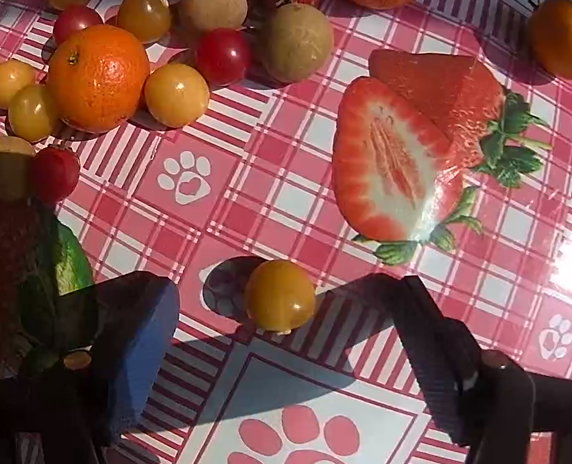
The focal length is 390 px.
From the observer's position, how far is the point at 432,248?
12.1cm

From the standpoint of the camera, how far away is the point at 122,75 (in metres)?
0.110

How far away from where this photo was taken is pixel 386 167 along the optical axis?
4.85 inches

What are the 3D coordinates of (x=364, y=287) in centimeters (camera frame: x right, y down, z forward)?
(2.5, 1.8, 12.1)

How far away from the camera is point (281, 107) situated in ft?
0.412

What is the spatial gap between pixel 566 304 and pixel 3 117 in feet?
0.801

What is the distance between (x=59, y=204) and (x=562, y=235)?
0.623 feet

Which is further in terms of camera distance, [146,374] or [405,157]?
[405,157]

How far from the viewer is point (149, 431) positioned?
12.0 cm

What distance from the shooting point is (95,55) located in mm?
104

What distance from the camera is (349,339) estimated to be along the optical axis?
120mm

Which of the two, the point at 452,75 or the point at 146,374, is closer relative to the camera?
the point at 146,374

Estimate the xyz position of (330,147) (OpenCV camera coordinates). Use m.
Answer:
(0.015, -0.028, 0.124)

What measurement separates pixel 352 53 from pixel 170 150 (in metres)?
0.074

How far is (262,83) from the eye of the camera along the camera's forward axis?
12.6 cm

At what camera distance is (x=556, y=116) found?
122mm

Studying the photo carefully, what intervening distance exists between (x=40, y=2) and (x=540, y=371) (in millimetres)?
272

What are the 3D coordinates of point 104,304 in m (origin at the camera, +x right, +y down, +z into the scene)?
(-0.063, 0.027, 0.123)

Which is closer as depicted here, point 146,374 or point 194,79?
point 146,374

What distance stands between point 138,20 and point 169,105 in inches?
1.57

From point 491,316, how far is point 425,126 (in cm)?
7.1
